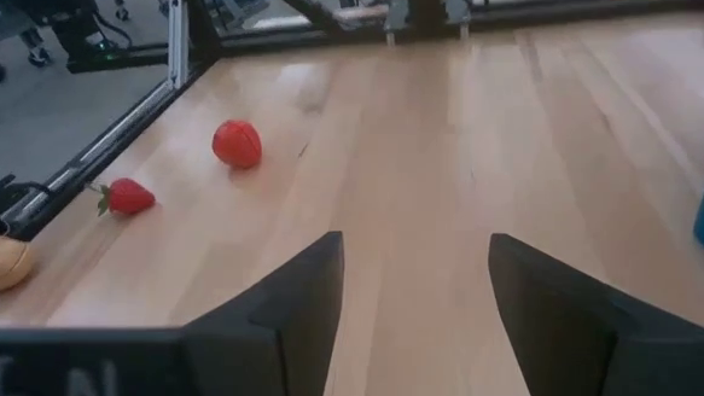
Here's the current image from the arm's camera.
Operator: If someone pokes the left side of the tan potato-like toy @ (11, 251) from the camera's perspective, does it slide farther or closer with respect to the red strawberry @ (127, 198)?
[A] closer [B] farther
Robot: [A]
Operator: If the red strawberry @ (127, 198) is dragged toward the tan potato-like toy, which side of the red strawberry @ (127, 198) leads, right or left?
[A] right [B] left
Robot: [B]
